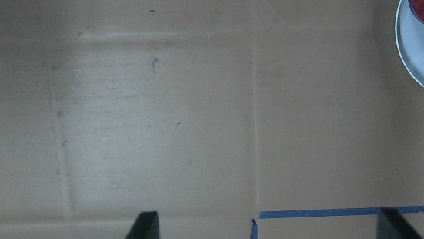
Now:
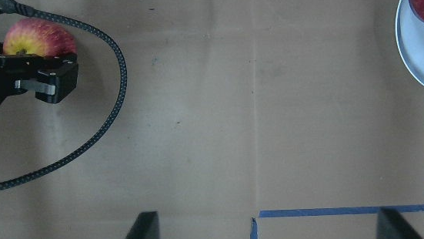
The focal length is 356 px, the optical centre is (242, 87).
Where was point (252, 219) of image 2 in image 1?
[253, 220]
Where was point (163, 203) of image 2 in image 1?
[163, 204]
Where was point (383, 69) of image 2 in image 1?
[383, 71]
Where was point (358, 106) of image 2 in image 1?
[358, 107]
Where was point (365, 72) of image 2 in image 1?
[365, 73]
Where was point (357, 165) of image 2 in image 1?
[357, 166]
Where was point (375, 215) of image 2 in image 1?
[376, 216]
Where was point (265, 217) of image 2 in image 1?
[265, 218]
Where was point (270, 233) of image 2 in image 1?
[270, 234]
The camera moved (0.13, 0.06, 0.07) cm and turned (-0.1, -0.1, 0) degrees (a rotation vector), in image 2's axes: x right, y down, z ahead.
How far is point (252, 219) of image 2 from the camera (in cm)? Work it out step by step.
In image 1: (253, 220)
Lens distortion: small
With the camera's turn undone = (253, 220) rotated by (0.1, 0.1, 0) degrees = (254, 219)
Parallax in x = 254 − 252 = 2 px, too small to triangulate
Estimated depth ≈ 46.9 cm
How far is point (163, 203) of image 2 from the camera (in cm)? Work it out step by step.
In image 1: (163, 204)
Lens distortion: small
With the camera's turn undone = (163, 204) rotated by (0.1, 0.1, 0) degrees = (164, 203)
Parallax in x = 164 − 163 = 1 px, too small to triangulate
Estimated depth ≈ 46.3 cm
